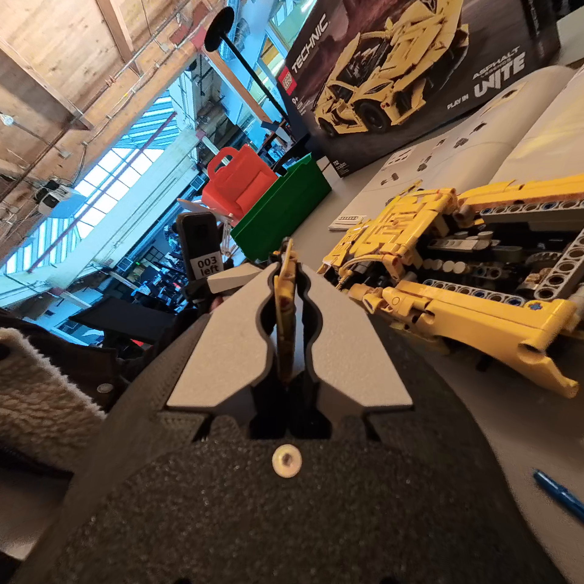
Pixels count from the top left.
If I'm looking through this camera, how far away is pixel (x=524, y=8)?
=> 0.268 m.
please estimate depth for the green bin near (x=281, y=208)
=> 0.607 m.
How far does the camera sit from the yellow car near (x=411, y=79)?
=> 0.378 m.
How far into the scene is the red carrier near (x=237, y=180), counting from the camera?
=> 1.086 m.
